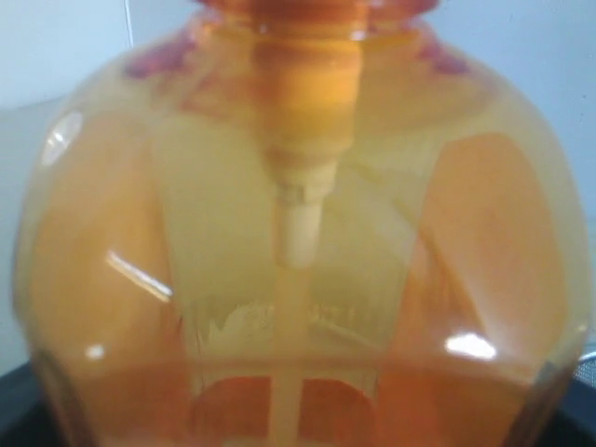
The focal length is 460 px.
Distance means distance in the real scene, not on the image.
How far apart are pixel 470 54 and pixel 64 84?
1.828ft

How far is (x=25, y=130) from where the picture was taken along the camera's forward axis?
22.57 inches

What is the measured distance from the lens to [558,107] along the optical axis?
1.428 feet

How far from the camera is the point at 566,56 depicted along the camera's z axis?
16.36 inches

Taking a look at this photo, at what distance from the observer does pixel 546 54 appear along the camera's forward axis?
42.4 centimetres

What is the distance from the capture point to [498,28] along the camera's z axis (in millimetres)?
438

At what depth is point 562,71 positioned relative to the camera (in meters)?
0.42

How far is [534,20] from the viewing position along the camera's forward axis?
419mm

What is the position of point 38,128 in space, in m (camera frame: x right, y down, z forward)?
(-0.324, -0.094, 0.581)

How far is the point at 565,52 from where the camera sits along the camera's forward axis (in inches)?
16.32

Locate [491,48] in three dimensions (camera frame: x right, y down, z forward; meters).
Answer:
(0.189, -0.151, 0.449)

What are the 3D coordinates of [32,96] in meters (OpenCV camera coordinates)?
(-0.368, -0.150, 0.645)

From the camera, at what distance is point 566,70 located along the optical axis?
42.0 centimetres
